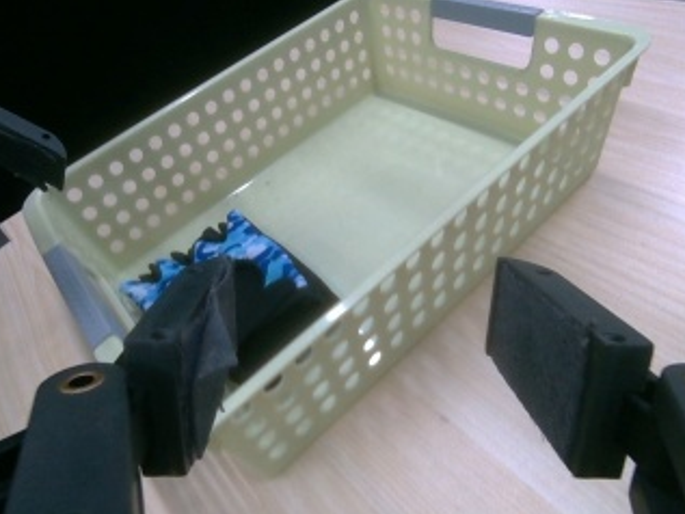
At which pixel can you see any basket wall, and how far away, in mm? It may not be in the frame, in which case answer 'missing'.
Answer: <467, 245>, 222 mm
